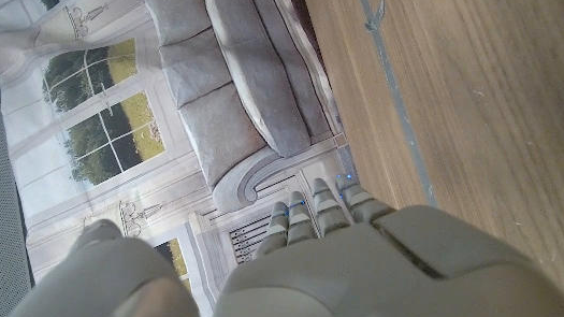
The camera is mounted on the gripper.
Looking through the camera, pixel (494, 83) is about 0.163 m away.
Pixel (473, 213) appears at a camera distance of 0.209 m.
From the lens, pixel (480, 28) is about 0.163 m away.
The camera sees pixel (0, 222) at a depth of 1.003 m.
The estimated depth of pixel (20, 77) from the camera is 0.623 m.
